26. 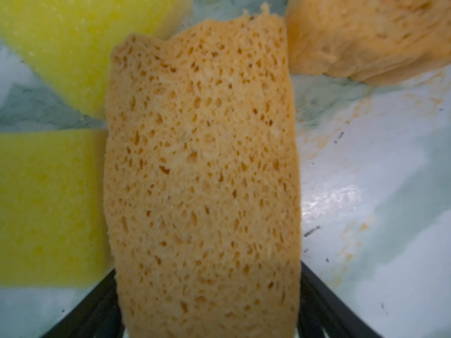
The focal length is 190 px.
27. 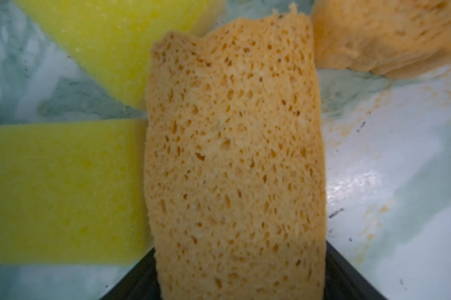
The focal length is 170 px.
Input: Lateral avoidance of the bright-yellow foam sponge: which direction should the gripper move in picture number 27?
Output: Right
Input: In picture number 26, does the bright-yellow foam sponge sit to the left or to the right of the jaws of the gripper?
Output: Left
